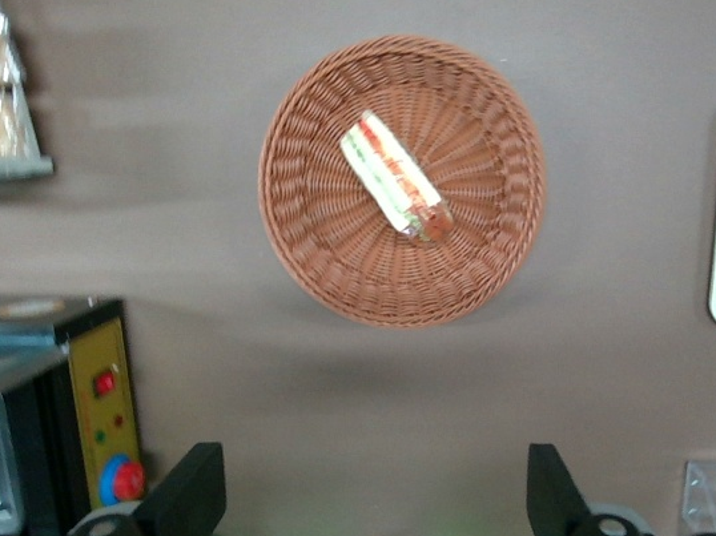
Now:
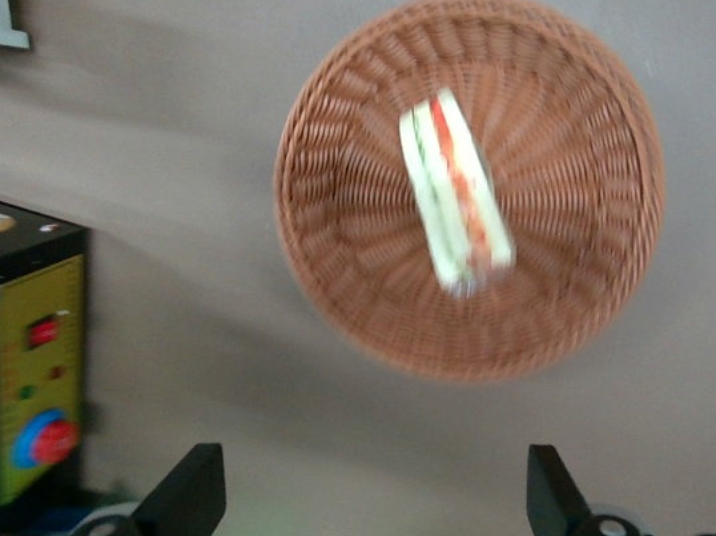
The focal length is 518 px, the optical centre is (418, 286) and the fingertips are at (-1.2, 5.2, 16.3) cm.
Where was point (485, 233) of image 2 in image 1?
[418, 189]
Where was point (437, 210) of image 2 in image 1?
[381, 187]
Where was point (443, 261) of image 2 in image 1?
[396, 218]
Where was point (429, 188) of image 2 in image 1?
[372, 175]
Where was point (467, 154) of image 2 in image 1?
[392, 145]
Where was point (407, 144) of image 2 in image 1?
[349, 153]
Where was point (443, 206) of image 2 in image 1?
[385, 182]
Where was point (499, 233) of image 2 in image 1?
[429, 190]
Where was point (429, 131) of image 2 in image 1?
[361, 139]
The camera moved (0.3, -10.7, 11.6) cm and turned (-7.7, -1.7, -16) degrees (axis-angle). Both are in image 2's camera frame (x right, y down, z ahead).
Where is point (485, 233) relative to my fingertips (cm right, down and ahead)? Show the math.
Same point in image 1: (418, 189)
Lens distortion: small
With the camera's turn undone = (418, 189) rotated by (7.7, 1.7, 16) degrees = (471, 122)
Parallax in y = 122 − 233 = -111 px
Pixels from centre = 122 − 286 = -164 px
Depth = (focal length × move down − pixels from centre × move ahead) ÷ parallax = (518 × (-10.7) − (-164) × 11.6) ÷ (-111) = (-5542.6 − (-1902.4)) ÷ (-111) = -3640.2 ÷ (-111) = 32.8 cm
Right of the camera = (x − centre x) × depth ÷ focal length = (485 − 418) × 32.8 ÷ 518 = 4.2 cm
Down from the camera = (y − centre y) × depth ÷ focal length = (233 − 286) × 32.8 ÷ 518 = -3.4 cm
From the fingertips = (right, down, depth) − fingertips = (4.2, -3.4, 32.8) − (-1.2, 5.2, 16.3) = (5.4, -8.6, 16.5) cm
Would the fingertips close on that exact spot? no
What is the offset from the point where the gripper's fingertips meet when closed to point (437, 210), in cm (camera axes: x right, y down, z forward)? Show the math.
Same point in image 1: (381, 187)
Lens distortion: small
With the camera's turn undone = (381, 187) rotated by (7.7, 1.7, 16) degrees = (435, 109)
Parallax in y = 109 − 210 = -101 px
Pixels from centre = 109 − 286 = -177 px
Depth = (focal length × move down − pixels from centre × move ahead) ÷ parallax = (518 × (-10.7) − (-177) × 11.6) ÷ (-101) = (-5542.6 − (-2053.2)) ÷ (-101) = -3489.4 ÷ (-101) = 34.5 cm
Right of the camera = (x − centre x) × depth ÷ focal length = (437 − 418) × 34.5 ÷ 518 = 1.3 cm
Down from the camera = (y − centre y) × depth ÷ focal length = (210 − 286) × 34.5 ÷ 518 = -5.1 cm
From the fingertips = (right, down, depth) − fingertips = (1.3, -5.1, 34.5) − (-1.2, 5.2, 16.3) = (2.5, -10.3, 18.2) cm
Would the fingertips close on that exact spot? no
